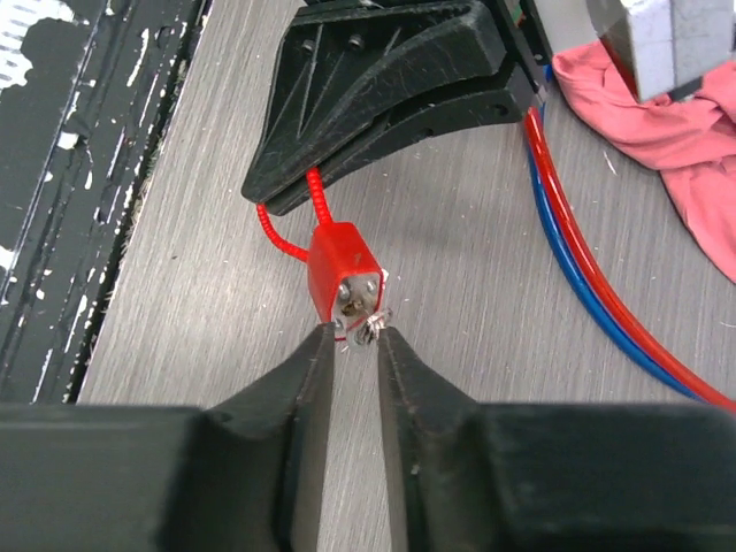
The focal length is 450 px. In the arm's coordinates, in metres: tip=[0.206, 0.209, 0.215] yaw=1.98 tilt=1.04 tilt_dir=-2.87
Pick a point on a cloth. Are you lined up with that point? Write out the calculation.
Cloth: pixel (683, 140)
Going straight down, the gripper lands at: (354, 335)
Error right in the picture ≈ 0.317 m
Error up in the picture ≈ 0.171 m
Picture right, in the arm's axes = (cos(yaw), sin(yaw)) = (cos(1.98), sin(1.98)) = (-0.398, 0.917)
Picture up, in the arm's axes = (-sin(yaw), cos(yaw)) = (-0.917, -0.398)
Move = error right × picture right + error up × picture up = 0.317 × (-0.398, 0.917) + 0.171 × (-0.917, -0.398) = (-0.283, 0.223) m
Target = tip + move = (0.206, 0.209) + (-0.283, 0.223) = (-0.077, 0.432) m
Length of the move = √((-0.283)² + 0.223²) = 0.360 m
Lined up (within 0.02 m)? 0.360 ≥ 0.02, so no
